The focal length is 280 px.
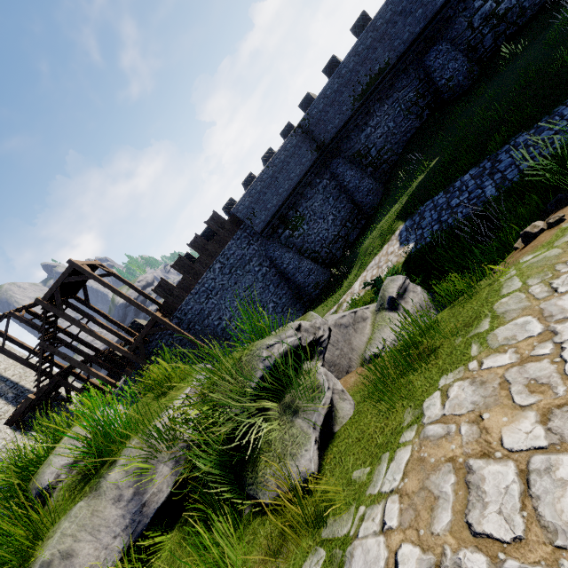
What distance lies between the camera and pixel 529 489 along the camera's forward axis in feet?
4.47

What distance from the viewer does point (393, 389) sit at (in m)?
2.85

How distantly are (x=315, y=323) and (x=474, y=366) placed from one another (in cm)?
210

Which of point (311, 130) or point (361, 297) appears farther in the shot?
point (311, 130)

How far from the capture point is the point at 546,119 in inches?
341

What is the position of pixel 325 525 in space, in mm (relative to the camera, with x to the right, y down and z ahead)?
(318, 1863, 2188)

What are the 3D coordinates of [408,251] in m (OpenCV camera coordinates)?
(4.55, -1.18, 10.36)

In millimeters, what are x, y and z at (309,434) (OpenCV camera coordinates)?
(253, 1507, 2846)

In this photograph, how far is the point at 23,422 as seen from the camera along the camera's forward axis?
17.8 metres

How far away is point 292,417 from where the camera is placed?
3.06m

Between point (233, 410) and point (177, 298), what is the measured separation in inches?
718

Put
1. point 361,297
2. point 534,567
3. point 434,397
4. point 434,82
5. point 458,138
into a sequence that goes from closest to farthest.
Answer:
point 534,567 < point 434,397 < point 361,297 < point 458,138 < point 434,82

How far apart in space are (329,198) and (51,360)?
23.0m

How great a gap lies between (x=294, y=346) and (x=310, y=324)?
59cm

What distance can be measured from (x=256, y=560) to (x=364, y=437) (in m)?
1.36

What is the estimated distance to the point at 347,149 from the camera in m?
21.6

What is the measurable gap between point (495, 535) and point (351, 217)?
23159 millimetres

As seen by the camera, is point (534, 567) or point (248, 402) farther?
point (248, 402)

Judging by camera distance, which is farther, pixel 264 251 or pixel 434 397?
pixel 264 251

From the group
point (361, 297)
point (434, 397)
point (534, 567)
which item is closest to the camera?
point (534, 567)

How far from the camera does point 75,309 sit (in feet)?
63.8

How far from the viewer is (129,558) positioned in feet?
9.74

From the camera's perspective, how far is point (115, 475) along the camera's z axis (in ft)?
11.1
